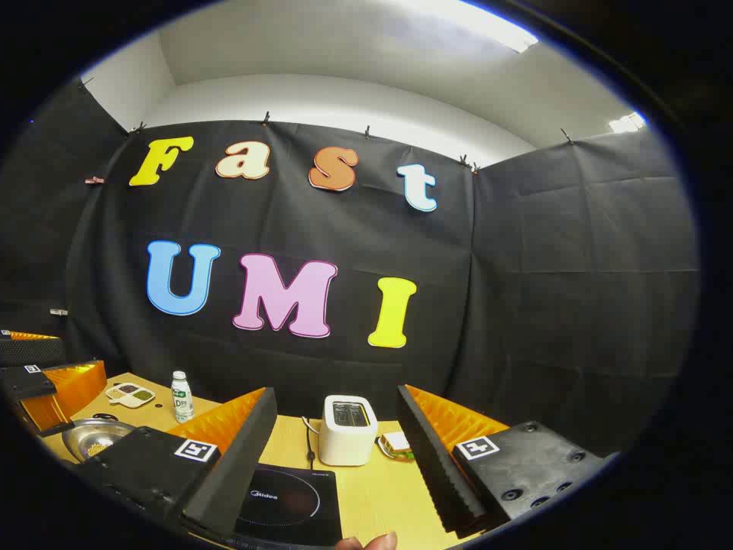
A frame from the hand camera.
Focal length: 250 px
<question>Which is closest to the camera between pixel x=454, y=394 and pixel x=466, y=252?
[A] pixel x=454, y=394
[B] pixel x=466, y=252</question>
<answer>[A] pixel x=454, y=394</answer>
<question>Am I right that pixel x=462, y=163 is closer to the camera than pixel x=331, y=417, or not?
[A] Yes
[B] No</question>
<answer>[B] No</answer>
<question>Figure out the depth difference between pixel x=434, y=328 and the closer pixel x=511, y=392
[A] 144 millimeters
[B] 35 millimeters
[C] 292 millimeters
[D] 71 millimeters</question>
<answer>[C] 292 millimeters</answer>
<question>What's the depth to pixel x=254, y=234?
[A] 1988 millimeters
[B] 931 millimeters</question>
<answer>[B] 931 millimeters</answer>
